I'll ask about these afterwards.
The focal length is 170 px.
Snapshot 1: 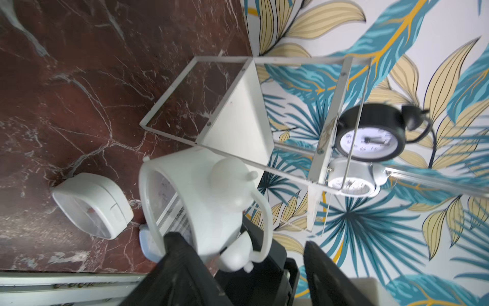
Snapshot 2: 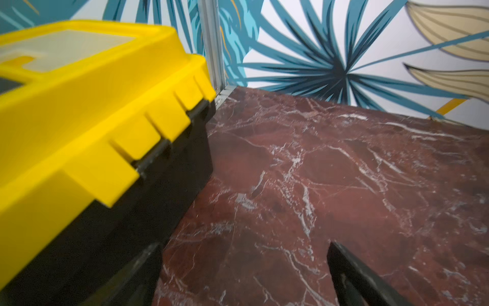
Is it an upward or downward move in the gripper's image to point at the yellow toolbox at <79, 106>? up
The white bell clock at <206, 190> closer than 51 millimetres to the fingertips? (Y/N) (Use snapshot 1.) Y
